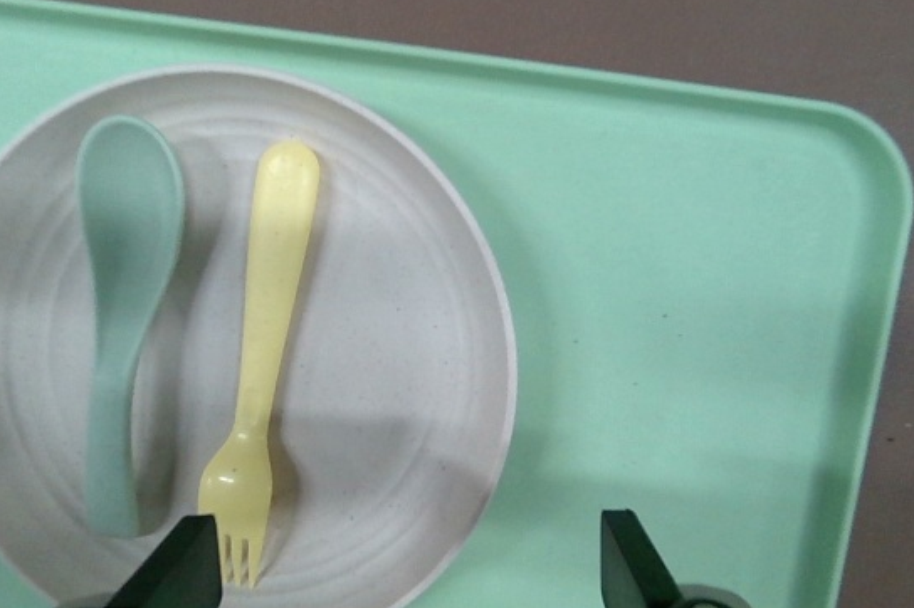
fingertip-nearest of the tray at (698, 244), the plate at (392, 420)	plate
the teal spoon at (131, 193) up/down offset (gripper frame) (inches; use signs: + is up)	3.3
remaining stroke from the fingertips to the teal spoon (inches)	2.3
